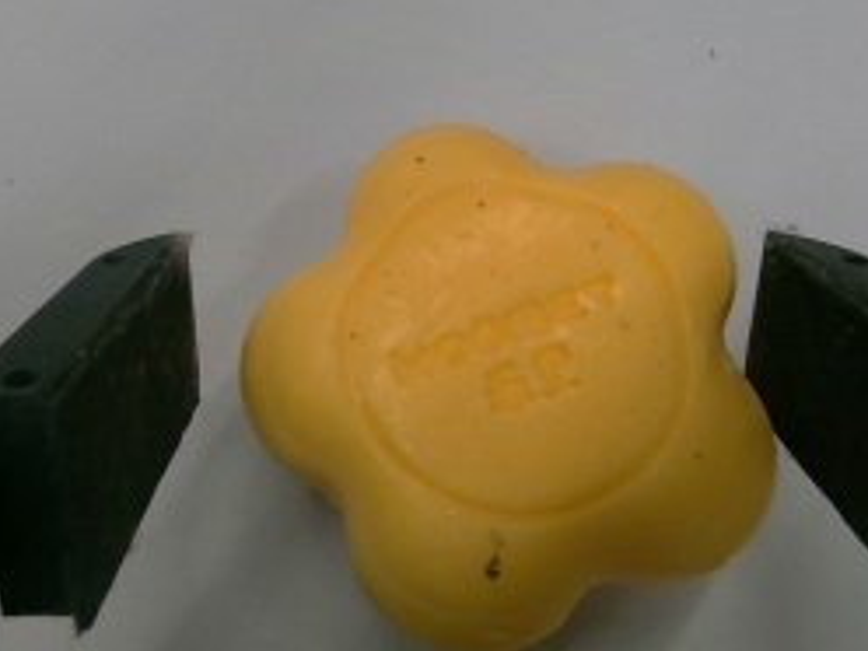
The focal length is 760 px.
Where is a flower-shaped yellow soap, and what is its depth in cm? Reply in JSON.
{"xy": [498, 386], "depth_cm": 8.7}
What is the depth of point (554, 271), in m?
0.091
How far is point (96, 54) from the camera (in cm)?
14.9
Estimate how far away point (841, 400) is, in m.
0.079
